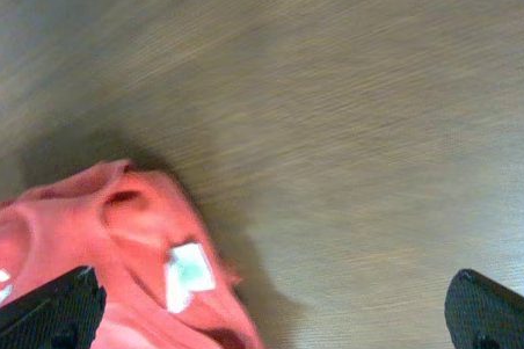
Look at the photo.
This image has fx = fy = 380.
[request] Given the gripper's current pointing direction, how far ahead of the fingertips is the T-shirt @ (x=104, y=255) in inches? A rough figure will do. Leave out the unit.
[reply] 5
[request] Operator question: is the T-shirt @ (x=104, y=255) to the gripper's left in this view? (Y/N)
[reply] Y
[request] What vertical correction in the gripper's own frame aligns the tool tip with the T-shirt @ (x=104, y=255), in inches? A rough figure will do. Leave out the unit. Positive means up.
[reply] -4
